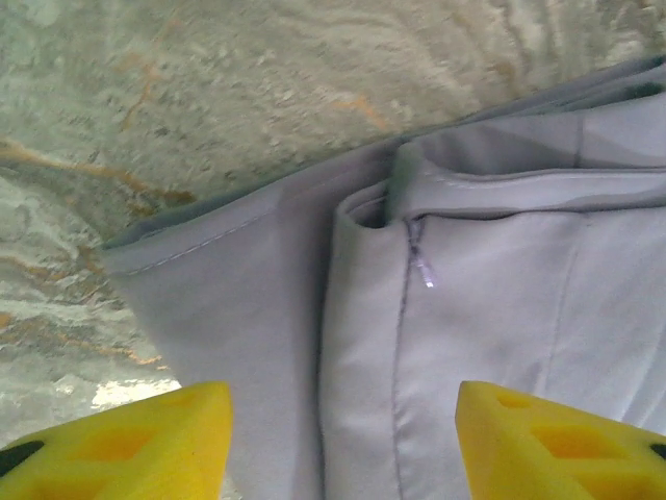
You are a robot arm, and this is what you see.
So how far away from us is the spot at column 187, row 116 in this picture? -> 11.8 centimeters
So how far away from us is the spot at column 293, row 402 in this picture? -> 14.1 centimeters
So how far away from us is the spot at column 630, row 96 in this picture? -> 17.0 centimeters
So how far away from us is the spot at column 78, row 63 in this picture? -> 10.4 centimeters
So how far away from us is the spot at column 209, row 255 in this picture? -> 12.2 centimeters
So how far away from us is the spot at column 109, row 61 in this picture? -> 10.7 centimeters
